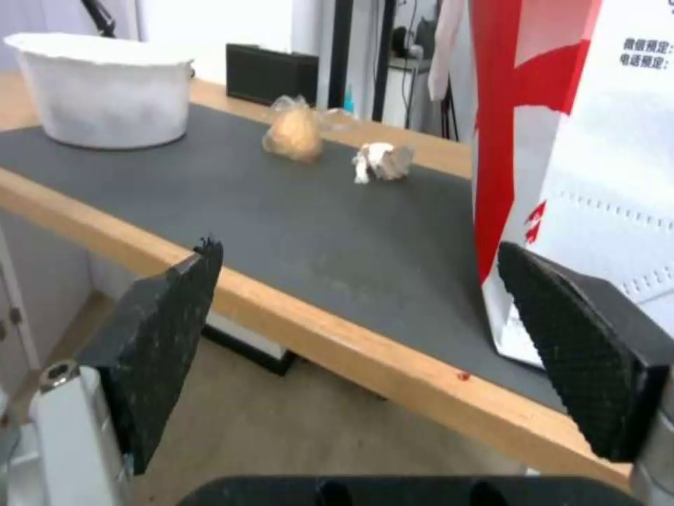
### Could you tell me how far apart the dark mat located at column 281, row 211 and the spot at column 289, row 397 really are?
99.8 centimeters

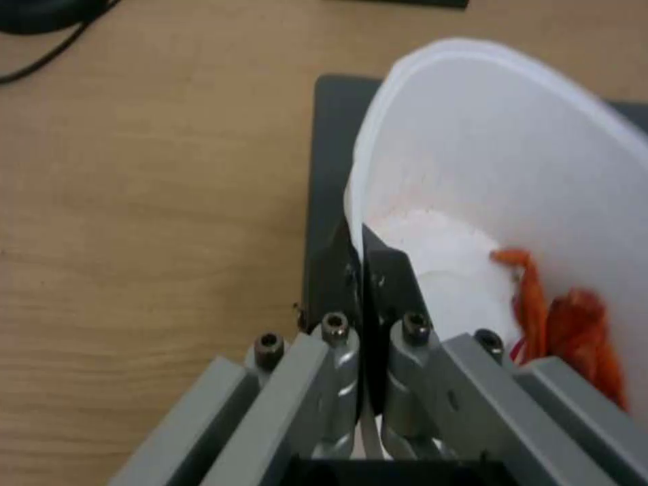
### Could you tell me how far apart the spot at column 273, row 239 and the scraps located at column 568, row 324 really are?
21.7 centimeters

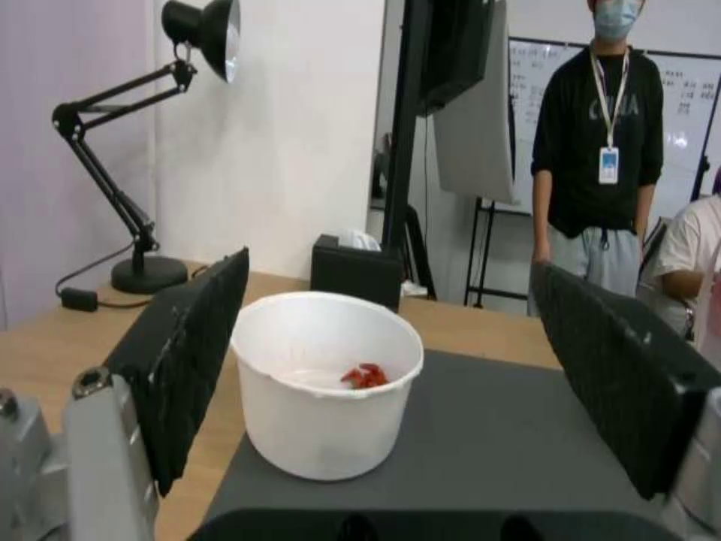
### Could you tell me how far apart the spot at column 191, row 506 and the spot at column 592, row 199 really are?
177.9 centimeters

